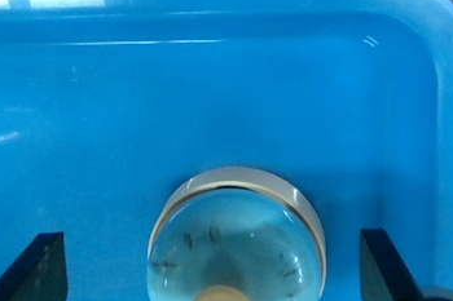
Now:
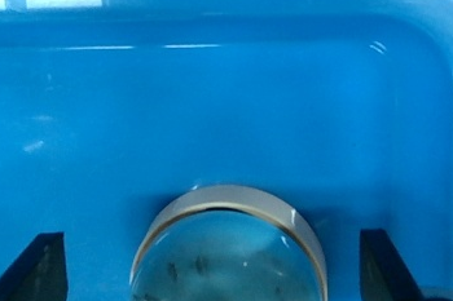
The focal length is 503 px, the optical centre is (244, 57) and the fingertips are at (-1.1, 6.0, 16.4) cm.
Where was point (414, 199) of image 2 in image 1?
[402, 178]
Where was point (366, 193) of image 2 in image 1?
[359, 172]
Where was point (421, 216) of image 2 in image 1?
[408, 194]
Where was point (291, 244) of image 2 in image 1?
[293, 218]
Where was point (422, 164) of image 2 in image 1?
[409, 147]
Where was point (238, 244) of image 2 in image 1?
[245, 217]
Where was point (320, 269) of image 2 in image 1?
[319, 240]
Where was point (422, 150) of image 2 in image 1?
[409, 134]
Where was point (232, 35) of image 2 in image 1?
[236, 31]
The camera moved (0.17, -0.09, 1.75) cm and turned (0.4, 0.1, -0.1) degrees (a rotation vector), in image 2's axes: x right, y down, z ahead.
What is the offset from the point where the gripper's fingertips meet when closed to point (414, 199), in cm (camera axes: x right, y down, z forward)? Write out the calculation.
Match in image 1: (402, 178)
Lens distortion: small
Without the rotation = (402, 178) rotated by (-0.4, -0.1, 0.1) degrees = (401, 182)
Parallax in y = 182 - 199 = -17 px
Pixels from centre = 182 - 57 = 125 px
Depth = (focal length * move down - pixels from centre * move ahead) / parallax = (503 * (-0.09) - 125 * 1.75) / (-17) = (-45.27 - 218.75) / (-17) = -264.02 / (-17) = 15.5 cm
Right of the camera = (x - centre x) * depth / focal length = (414 - 244) * 15.5 / 503 = 5.2 cm
Down from the camera = (y - centre y) * depth / focal length = (199 - 57) * 15.5 / 503 = 4.4 cm
Offset = (right, down, depth) - fingertips = (5.2, 4.4, 15.5) - (-1.1, 6.0, 16.4) = (6.3, -1.6, -0.9) cm
Between the fingers? no
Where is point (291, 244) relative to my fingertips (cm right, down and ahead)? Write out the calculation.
Match in image 1: (293, 218)
Lens distortion: small
Without the rotation = (293, 218) rotated by (-0.4, -0.1, 0.1) degrees = (292, 222)
Parallax in y = 222 - 244 = -22 px
Pixels from centre = 222 - 57 = 165 px
Depth = (focal length * move down - pixels from centre * move ahead) / parallax = (503 * (-0.09) - 165 * 1.75) / (-22) = (-45.27 - 288.75) / (-22) = -334.02 / (-22) = 15.2 cm
Right of the camera = (x - centre x) * depth / focal length = (291 - 244) * 15.2 / 503 = 1.4 cm
Down from the camera = (y - centre y) * depth / focal length = (244 - 57) * 15.2 / 503 = 5.7 cm
Offset = (right, down, depth) - fingertips = (1.4, 5.7, 15.2) - (-1.1, 6.0, 16.4) = (2.5, -0.3, -1.2) cm
Between the fingers? maybe
